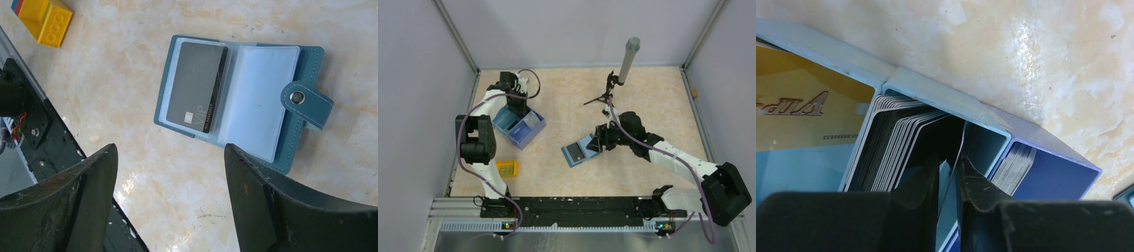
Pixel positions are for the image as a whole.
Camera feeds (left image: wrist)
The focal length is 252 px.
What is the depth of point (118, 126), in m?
0.334
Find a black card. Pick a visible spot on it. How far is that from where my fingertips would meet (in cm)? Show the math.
Where the fingertips would meet: pixel (170, 149), depth ≈ 14.9 cm
Black card: pixel (199, 87), depth ≈ 25.3 cm
Forward = object depth - fingertip depth = 25.3 - 14.9 = 10.4 cm
Right of the fingertips ≈ 2.5 cm
Down from the fingertips ≈ -4.8 cm
Straight-line distance = sqrt(forward^2 + right^2 + down^2) = sqrt(10.4^2 + 2.5^2 + (-4.8)^2) = 11.7 cm
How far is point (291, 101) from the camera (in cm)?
17.5
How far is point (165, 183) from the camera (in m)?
0.290
